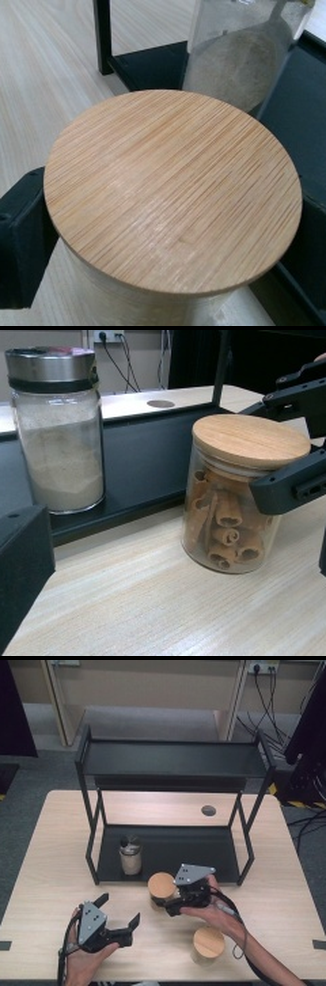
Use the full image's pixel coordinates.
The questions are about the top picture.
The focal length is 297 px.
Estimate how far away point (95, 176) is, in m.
0.075
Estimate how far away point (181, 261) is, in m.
0.062
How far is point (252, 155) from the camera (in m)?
0.082
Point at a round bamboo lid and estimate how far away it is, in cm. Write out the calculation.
Position in the image: (173, 189)
Opposite edges: (50, 156), (297, 227)
Size in the image = sqrt((297 - 50)^2 + (227 - 156)^2) = 257 px
Actual size: about 6.3 cm
Depth = focal length * actual size / size in the image = 297 * 6.3 / 257 = 7.3 cm
